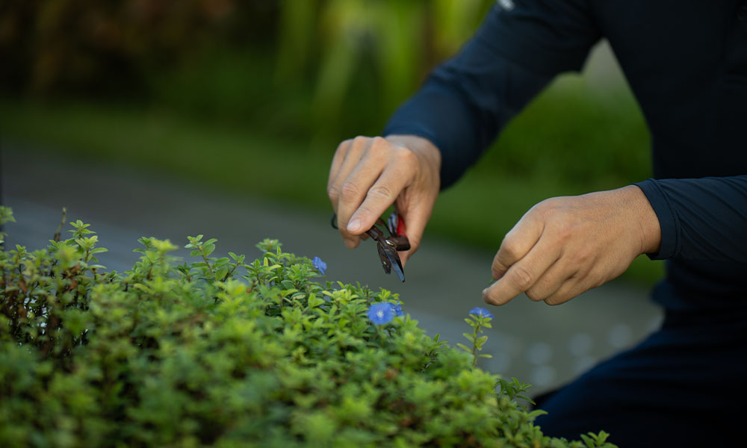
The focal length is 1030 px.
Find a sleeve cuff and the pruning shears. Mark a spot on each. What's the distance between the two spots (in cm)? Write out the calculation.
Sleeve cuff: at (663, 219), depth ≈ 89.0 cm
Pruning shears: at (388, 242), depth ≈ 97.8 cm
Offset in the image plane ≈ 23.7 cm
Depth offset = 97.8 − 89.0 = 8.8 cm
Total distance = √(offset in the image plane² + depth offset²) = √(23.7² + 8.8²) = 25.3 cm
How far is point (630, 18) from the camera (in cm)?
117.1
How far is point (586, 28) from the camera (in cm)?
123.7
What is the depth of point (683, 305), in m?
1.217
